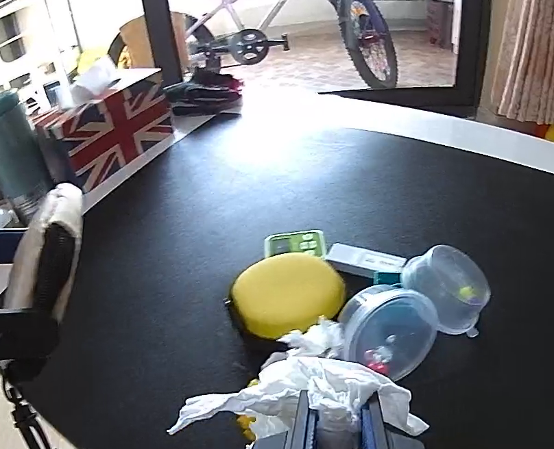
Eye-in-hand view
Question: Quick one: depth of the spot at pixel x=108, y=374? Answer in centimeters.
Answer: The camera is 27 cm from the spot at pixel x=108, y=374.

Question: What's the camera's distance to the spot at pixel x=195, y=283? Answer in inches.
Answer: 13 in.

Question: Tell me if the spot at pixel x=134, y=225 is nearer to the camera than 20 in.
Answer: yes

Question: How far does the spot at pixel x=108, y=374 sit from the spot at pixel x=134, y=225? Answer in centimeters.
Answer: Around 17 cm, point to point.

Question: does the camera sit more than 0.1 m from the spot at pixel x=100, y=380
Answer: yes

